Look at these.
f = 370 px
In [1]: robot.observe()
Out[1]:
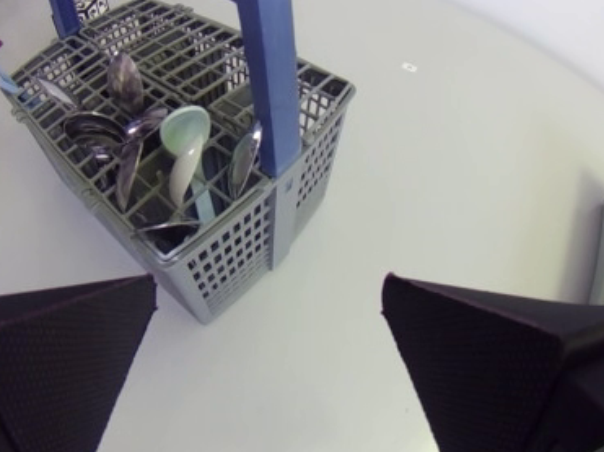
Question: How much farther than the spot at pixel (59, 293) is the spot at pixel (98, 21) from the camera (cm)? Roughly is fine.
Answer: 17

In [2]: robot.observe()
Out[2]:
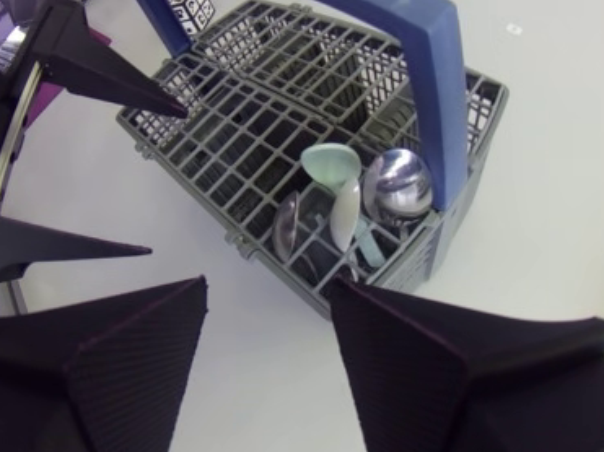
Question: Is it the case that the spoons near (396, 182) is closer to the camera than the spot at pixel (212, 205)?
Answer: Yes.

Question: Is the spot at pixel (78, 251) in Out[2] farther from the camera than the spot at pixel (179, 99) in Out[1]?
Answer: No.

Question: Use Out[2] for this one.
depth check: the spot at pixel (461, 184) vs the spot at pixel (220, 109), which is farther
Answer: spot at pixel (220, 109)

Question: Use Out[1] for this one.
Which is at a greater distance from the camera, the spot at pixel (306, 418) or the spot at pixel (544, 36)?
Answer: spot at pixel (544, 36)

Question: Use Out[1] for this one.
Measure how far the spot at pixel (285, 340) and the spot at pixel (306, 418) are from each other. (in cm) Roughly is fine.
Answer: 6

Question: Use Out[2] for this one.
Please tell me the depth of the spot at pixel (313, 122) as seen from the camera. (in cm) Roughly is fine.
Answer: 19

